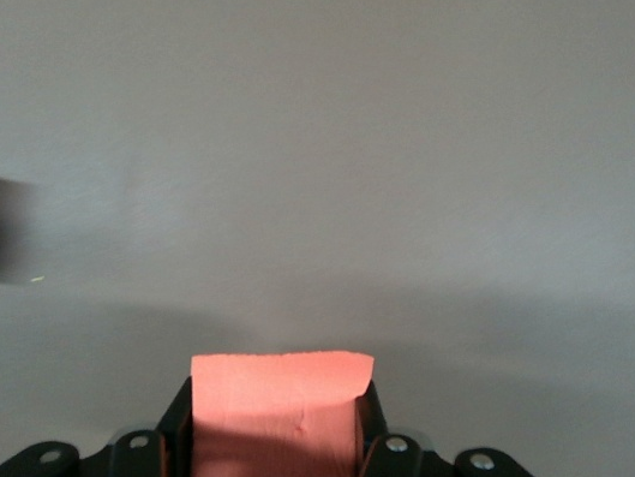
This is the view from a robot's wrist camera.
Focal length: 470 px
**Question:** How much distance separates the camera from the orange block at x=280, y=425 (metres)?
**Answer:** about 0.129 m

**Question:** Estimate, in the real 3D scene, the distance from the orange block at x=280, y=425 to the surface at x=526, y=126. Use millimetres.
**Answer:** about 241 mm

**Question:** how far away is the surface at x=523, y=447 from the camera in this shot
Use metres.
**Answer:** about 0.279 m

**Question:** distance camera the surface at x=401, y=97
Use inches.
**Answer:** about 11.1 in

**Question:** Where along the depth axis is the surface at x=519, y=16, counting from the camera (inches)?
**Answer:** about 11.3 in

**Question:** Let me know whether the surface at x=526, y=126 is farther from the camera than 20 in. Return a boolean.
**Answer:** false

